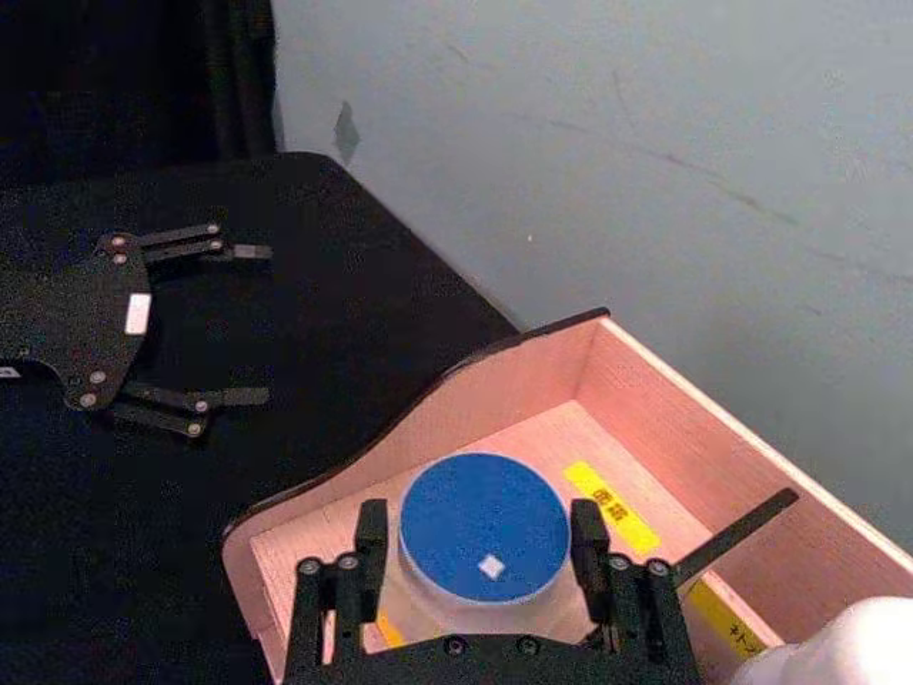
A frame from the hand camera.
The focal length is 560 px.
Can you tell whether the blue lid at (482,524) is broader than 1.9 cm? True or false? true
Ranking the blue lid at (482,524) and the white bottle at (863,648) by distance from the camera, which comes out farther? the blue lid
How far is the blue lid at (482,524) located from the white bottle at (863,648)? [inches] around 3.4 in
